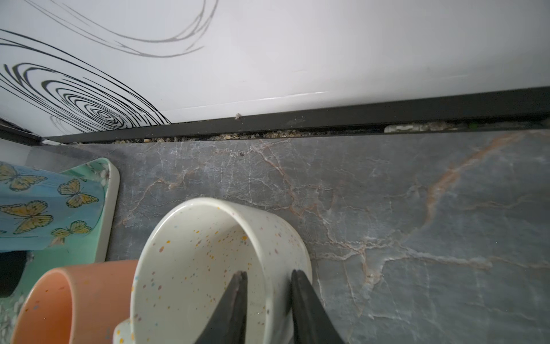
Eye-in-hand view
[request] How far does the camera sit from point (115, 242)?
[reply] About 27.5 cm.
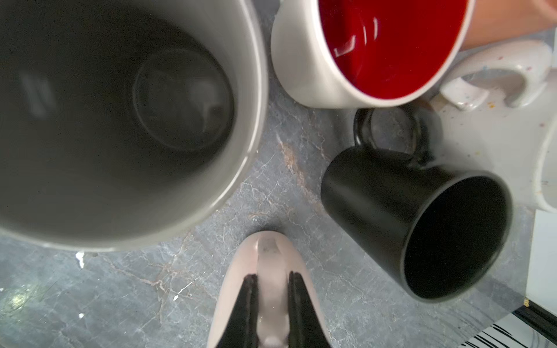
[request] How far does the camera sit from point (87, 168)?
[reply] About 7.2 cm.
